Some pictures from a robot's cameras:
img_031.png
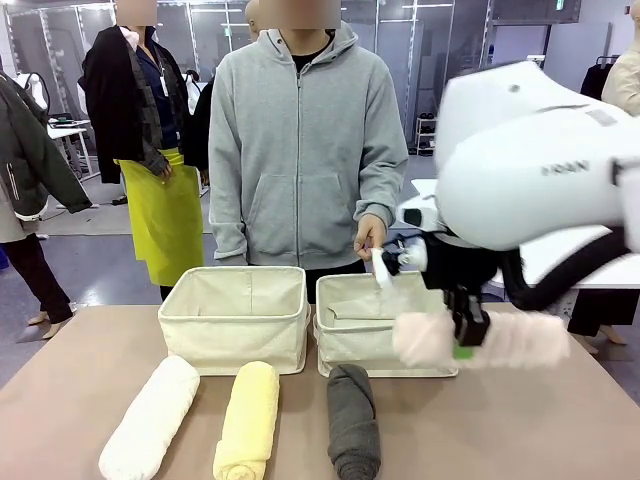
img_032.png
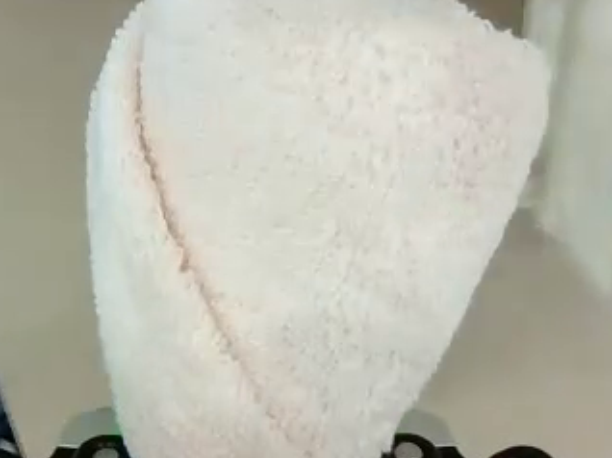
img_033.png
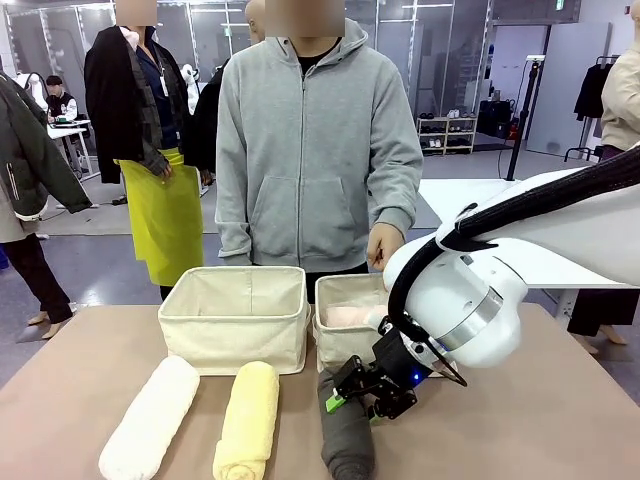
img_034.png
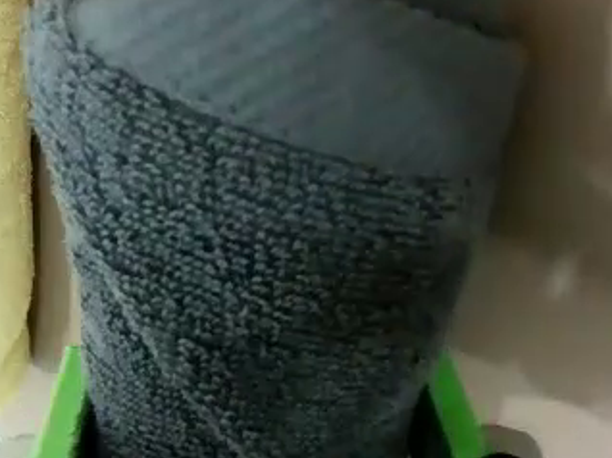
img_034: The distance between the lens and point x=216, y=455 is 4.2 inches.
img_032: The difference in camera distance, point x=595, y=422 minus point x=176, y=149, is 17.4 inches.
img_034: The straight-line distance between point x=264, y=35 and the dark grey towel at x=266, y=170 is 0.7 inches.
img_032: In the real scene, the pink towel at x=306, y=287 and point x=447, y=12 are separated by 1.8 inches, point to point.
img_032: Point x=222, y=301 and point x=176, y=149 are 0.9 inches apart.
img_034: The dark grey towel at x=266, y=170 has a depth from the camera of 3.5 inches.
